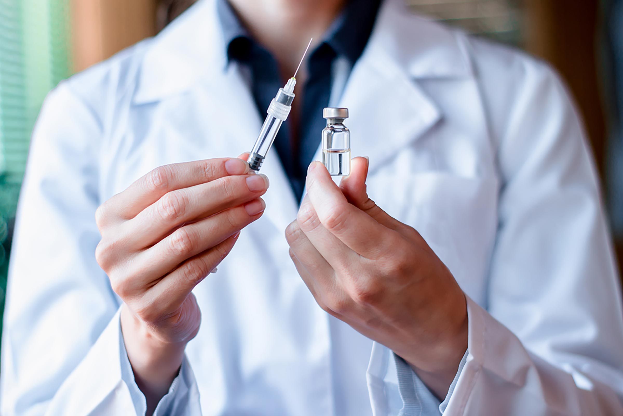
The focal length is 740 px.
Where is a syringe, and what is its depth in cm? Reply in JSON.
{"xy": [275, 119], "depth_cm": 42.0}
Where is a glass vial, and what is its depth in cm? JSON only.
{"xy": [336, 142], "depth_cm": 40.9}
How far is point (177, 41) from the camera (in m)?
0.59
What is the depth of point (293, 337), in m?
0.50
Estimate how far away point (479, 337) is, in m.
0.43
